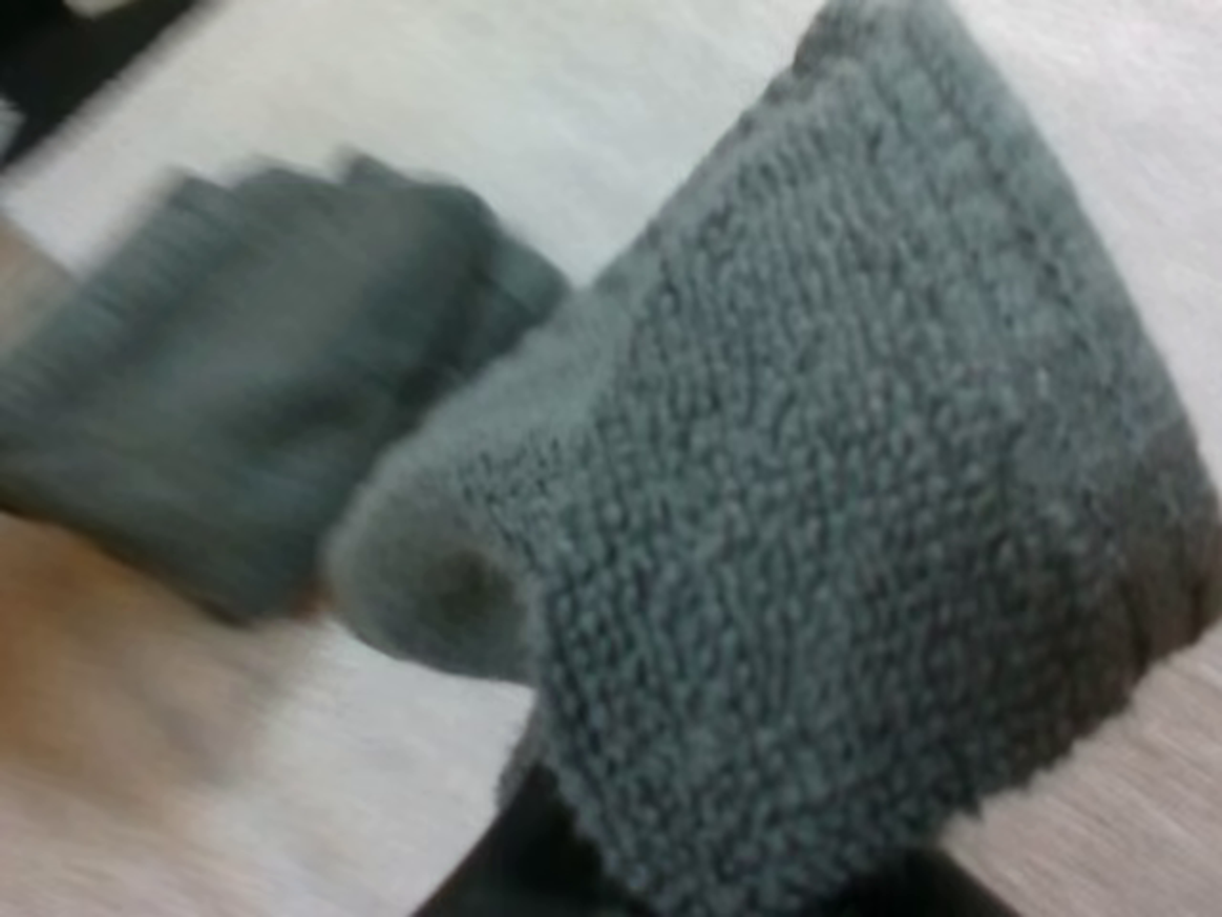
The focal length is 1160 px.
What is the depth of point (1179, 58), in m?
0.387
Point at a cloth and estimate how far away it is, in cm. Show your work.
Location: (197, 411)
Edges: (99, 542), (410, 180)
Apparent span = sqrt((410 - 99)**2 + (542 - 180)**2) = 477 px
True span ~ 14.8 cm
Distance from the camera = focal length * true span / apparent span = 1160 * 14.8 / 477 = 36.0 cm
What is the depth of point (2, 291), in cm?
46.8
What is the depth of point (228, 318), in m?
0.361
